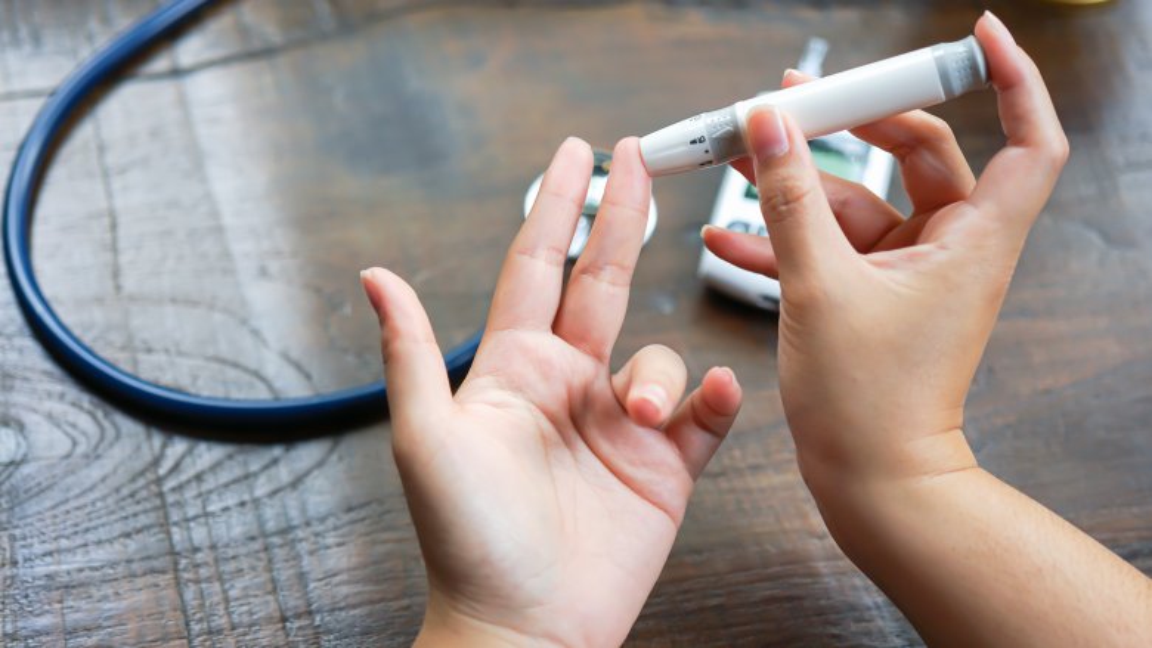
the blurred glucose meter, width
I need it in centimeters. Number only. 5.4
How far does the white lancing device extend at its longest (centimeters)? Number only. 9.8
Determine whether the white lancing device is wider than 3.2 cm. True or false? False
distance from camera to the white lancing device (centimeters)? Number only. 46.9
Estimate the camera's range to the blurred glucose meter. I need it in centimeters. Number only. 57.0
